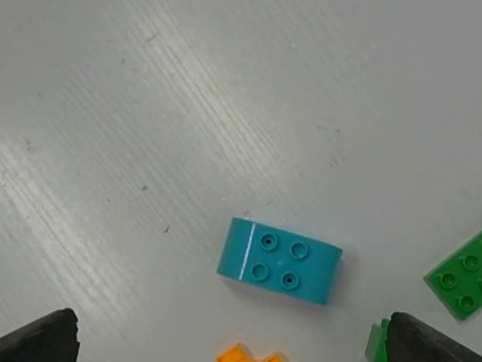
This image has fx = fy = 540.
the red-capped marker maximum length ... Red-capped marker not visible
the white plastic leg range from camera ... Not in frame
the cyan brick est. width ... 3 cm
